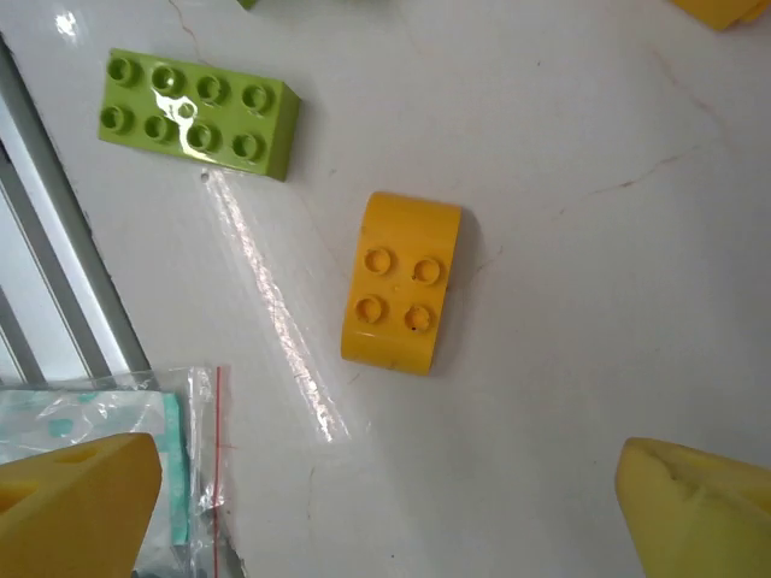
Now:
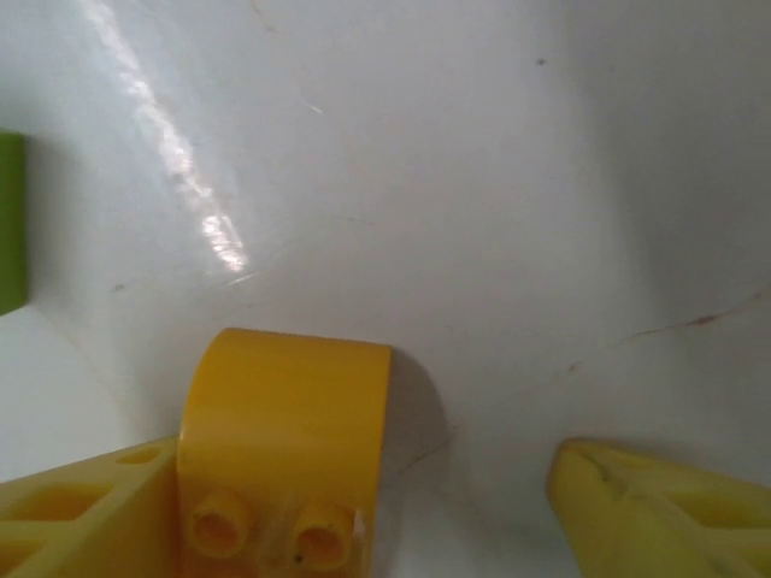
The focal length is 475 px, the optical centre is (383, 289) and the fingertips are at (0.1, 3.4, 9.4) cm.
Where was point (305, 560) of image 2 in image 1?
[417, 278]
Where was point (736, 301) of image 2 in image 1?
[641, 174]
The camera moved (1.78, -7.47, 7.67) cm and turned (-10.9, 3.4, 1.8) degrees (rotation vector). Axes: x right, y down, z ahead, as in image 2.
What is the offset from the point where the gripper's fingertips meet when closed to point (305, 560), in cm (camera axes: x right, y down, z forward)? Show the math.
In image 1: (417, 278)
Lens distortion: small
Without the rotation = (417, 278) rotated by (10.9, -3.4, -1.8) degrees = (387, 186)
Shift in y = 186 − 560 = -374 px
Pixels from centre = 186 − 289 = -103 px
Depth = (focal length × move down − pixels from centre × move ahead) / shift = (475 × (-7.47) − (-103) × 7.67) / (-374) = (-3548.25 − (-790.01)) / (-374) = -2758.24 / (-374) = 7.4 cm
Right of the camera = (x − centre x) × depth / focal length = (305 − 383) × 7.4 / 475 = -1.2 cm
Down from the camera = (y − centre y) × depth / focal length = (560 − 289) × 7.4 / 475 = 4.2 cm
Offset = (right, down, depth) − fingertips = (-1.2, 4.2, 7.4) − (0.1, 3.4, 9.4) = (-1.3, 0.8, -2.0) cm
Between the fingers? yes
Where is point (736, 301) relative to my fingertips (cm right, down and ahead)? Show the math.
In image 1: (641, 174)
Lens distortion: small
Without the rotation = (641, 174) rotated by (10.9, -3.4, -1.8) degrees = (616, 70)
Shift in y = 70 − 301 = -231 px
Pixels from centre = 70 − 289 = -219 px
Depth = (focal length × move down − pixels from centre × move ahead) / shift = (475 × (-7.47) − (-219) × 7.67) / (-231) = (-3548.25 − (-1679.73)) / (-231) = -1868.52 / (-231) = 8.1 cm
Right of the camera = (x − centre x) × depth / focal length = (736 − 383) × 8.1 / 475 = 6.0 cm
Down from the camera = (y − centre y) × depth / focal length = (301 − 289) × 8.1 / 475 = 0.2 cm
Offset = (right, down, depth) − fingertips = (6.0, 0.2, 8.1) − (0.1, 3.4, 9.4) = (5.9, -3.2, -1.3) cm
Between the fingers? no
